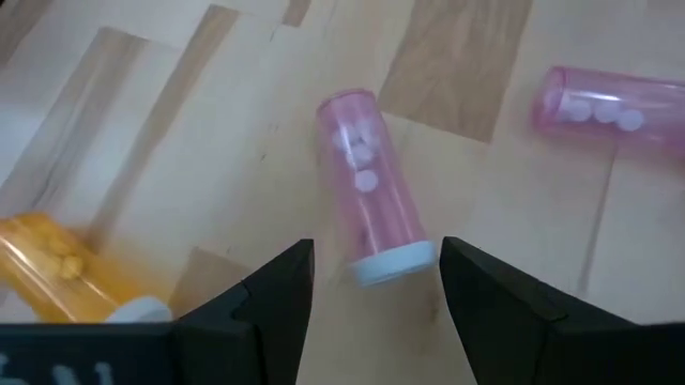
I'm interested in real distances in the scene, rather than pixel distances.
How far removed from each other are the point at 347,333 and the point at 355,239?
0.032 meters

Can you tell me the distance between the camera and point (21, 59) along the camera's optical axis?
15.6 cm

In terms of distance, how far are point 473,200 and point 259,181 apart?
0.263 feet

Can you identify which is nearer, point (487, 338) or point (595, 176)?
point (487, 338)

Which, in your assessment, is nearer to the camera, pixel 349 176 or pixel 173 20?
pixel 349 176

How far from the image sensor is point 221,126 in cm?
14.0

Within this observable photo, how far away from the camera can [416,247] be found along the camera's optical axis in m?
0.111

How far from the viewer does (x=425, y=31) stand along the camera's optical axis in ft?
0.473

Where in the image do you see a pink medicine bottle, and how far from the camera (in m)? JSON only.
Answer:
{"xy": [367, 203], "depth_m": 0.124}

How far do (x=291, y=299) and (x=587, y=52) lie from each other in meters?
0.147

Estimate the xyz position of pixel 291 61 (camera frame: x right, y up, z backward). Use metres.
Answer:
(-0.024, 0.056, -0.145)

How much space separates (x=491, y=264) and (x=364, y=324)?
5.3 cm

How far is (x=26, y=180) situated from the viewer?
0.461 ft

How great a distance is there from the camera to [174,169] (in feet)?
0.449

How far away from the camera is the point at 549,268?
0.118 metres

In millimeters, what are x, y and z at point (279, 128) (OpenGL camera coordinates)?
(-27, 26, -138)

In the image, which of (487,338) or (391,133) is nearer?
(487,338)

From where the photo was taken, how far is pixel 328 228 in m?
0.127
